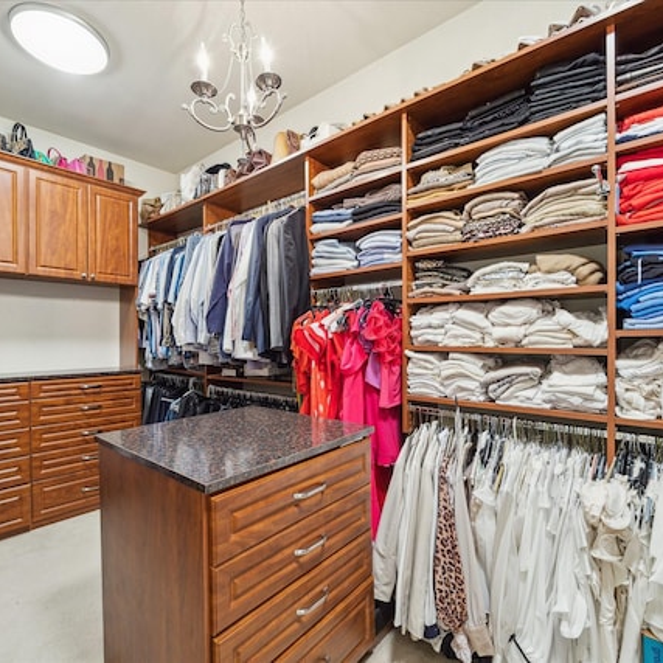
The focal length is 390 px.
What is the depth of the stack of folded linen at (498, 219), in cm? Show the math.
Opposite edges: (461, 214), (527, 203)
Actual span: about 27.3 cm
Apparent span = sqrt((527 - 461)^2 + (214 - 203)^2) = 67 px
Distance = focal length * actual span / apparent span = 390 * 27.3 / 67 = 158.9 cm
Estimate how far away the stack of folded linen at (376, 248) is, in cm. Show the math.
Opposite edges: (356, 248), (401, 248)
Actual span: about 22.9 cm
Apparent span = 401 - 356 = 45 px
Distance = focal length * actual span / apparent span = 390 * 22.9 / 45 = 198.5 cm
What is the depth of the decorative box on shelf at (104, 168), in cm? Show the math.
Opposite edges: (78, 159), (125, 171)
Actual span: about 39.0 cm
Apparent span = sqrt((125 - 78)^2 + (171 - 159)^2) = 49 px
Distance = focal length * actual span / apparent span = 390 * 39.0 / 49 = 310.4 cm
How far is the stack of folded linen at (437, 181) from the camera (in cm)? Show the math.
Opposite edges: (408, 190), (474, 173)
Actual span: about 31.1 cm
Apparent span = sqrt((474 - 408)^2 + (190 - 173)^2) = 68 px
Distance = focal length * actual span / apparent span = 390 * 31.1 / 68 = 178.4 cm
